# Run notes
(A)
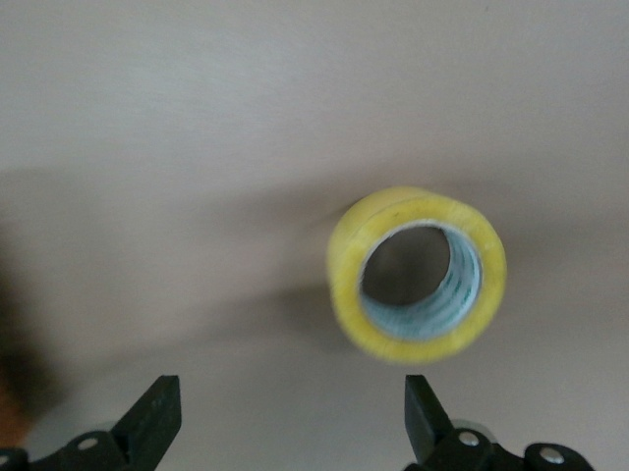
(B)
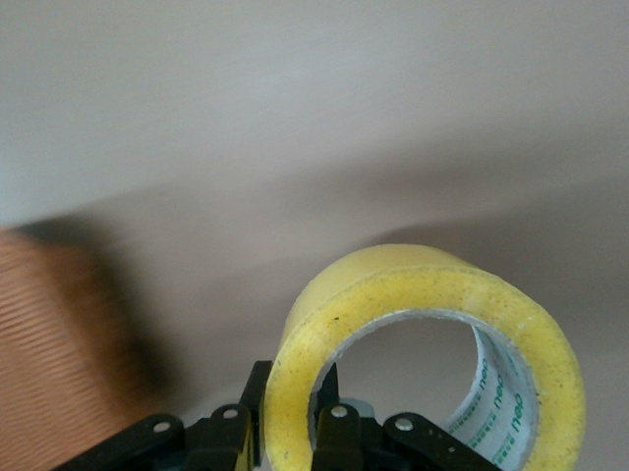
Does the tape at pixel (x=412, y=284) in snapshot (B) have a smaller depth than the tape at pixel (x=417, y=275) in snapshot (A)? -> Yes.
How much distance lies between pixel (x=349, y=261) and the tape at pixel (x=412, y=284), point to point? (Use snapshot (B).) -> Around 1.6 inches.
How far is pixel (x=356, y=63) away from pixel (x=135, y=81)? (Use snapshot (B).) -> Around 5.2 inches.
